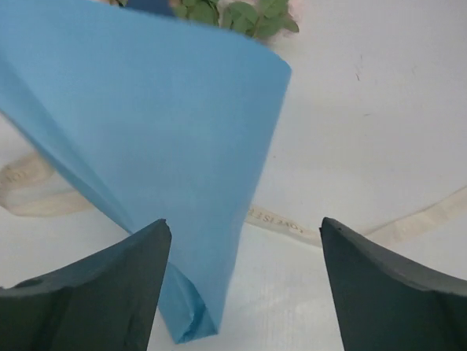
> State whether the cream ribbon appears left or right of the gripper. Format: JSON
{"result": "left"}
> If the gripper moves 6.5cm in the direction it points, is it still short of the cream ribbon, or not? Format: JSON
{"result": true}
